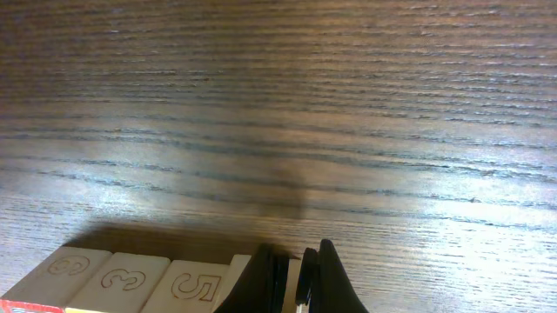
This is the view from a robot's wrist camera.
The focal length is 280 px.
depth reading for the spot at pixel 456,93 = 83 millimeters.
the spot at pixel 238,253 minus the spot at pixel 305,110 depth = 31 millimeters.
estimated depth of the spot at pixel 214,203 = 114 millimeters.
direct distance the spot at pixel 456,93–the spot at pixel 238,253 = 102 millimeters.
